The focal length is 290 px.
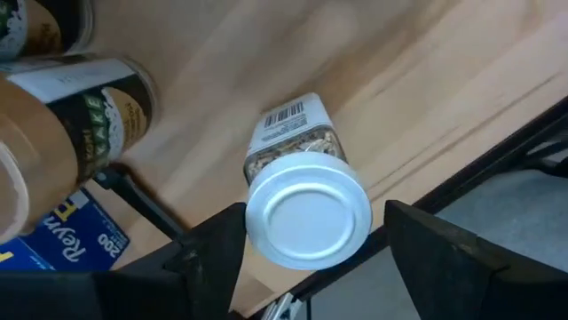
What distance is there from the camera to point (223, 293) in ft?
0.261

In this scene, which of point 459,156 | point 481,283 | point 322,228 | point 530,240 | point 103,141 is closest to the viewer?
point 481,283

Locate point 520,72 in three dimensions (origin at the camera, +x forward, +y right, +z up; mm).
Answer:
(183, 151, 58)

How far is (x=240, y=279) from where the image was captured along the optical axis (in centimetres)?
26.8

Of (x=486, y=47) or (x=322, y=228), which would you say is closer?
(x=322, y=228)

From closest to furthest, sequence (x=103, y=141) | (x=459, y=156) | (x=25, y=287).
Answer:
(x=25, y=287) → (x=103, y=141) → (x=459, y=156)

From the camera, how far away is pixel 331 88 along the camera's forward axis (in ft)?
0.618

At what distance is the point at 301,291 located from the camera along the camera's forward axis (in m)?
0.274

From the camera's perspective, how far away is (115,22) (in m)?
0.172

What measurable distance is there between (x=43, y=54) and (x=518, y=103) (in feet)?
0.926

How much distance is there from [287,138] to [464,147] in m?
0.151

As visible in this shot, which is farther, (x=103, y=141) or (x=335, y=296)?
(x=335, y=296)

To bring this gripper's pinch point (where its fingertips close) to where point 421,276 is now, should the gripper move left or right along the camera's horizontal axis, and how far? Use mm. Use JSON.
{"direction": "right", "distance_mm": 28}

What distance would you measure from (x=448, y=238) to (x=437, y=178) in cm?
16.4

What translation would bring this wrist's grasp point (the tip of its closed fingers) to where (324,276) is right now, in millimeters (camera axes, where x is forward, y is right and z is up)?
(156, 25, -86)

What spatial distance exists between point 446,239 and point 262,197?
2.18 inches

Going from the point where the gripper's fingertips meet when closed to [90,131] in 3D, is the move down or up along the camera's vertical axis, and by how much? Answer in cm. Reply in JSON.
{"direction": "up", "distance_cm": 3.3}

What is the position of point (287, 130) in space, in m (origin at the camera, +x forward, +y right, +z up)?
(0.134, 0.001, 0.015)

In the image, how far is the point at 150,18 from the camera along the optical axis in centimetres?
17.1

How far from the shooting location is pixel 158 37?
17.6 centimetres

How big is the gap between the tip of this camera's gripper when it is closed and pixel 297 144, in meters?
0.029

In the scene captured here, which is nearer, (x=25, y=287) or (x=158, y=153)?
(x=25, y=287)

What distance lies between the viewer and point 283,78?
0.610 ft

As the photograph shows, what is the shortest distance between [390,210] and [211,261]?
6.2 centimetres

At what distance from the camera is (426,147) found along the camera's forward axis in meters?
0.206

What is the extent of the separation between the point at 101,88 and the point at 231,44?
0.255 ft

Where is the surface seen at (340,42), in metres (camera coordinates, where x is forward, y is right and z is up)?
(0.176, 0.033, 0.074)
